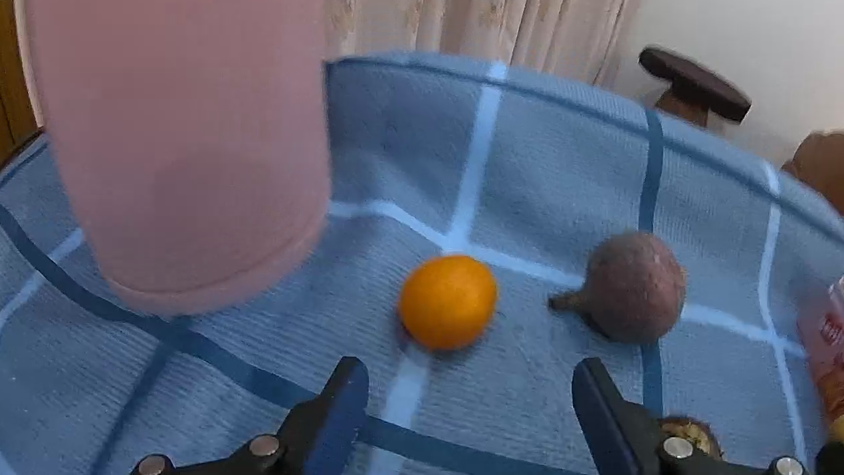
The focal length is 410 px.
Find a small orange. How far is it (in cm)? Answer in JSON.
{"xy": [447, 302], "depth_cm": 14.6}
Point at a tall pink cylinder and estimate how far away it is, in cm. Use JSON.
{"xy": [178, 68], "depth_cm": 8.8}
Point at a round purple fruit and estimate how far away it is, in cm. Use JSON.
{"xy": [633, 287], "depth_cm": 15.5}
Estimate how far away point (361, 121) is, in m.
0.224
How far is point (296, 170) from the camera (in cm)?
15.4
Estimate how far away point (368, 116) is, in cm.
22.3
